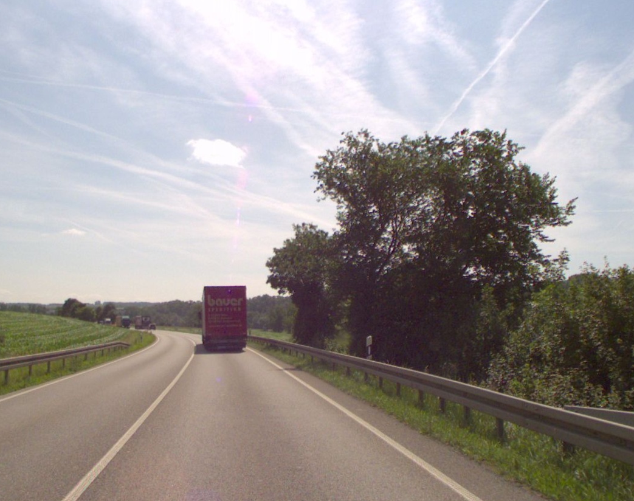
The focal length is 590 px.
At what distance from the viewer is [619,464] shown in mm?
5723

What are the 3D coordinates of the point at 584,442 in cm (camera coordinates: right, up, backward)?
(242, -176, -573)

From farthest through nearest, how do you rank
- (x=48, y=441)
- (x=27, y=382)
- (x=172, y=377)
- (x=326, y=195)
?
(x=326, y=195), (x=172, y=377), (x=27, y=382), (x=48, y=441)

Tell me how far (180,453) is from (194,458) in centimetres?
35

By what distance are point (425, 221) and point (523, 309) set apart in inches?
184

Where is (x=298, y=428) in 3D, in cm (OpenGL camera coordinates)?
(-29, -258, -853)

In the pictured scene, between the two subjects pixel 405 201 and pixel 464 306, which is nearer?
pixel 464 306

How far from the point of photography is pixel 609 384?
1173cm

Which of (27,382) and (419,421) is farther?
(27,382)

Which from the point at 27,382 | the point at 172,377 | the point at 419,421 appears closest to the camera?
the point at 419,421

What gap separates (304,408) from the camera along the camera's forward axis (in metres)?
10.9

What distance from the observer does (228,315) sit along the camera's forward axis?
34.2 m

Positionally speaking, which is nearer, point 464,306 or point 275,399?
point 275,399

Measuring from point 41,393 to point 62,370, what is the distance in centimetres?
593

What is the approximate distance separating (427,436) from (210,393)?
6.24m

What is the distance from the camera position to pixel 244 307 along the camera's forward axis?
1357 inches

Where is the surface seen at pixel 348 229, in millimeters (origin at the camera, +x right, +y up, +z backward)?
(1083, 784, -24597)

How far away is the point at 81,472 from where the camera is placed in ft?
18.7

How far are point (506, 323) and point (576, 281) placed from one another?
6.52 m

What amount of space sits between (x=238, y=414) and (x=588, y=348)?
7108mm

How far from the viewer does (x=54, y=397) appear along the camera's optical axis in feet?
40.1

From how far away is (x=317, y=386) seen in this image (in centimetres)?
1467

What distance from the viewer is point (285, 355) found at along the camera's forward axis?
2679cm
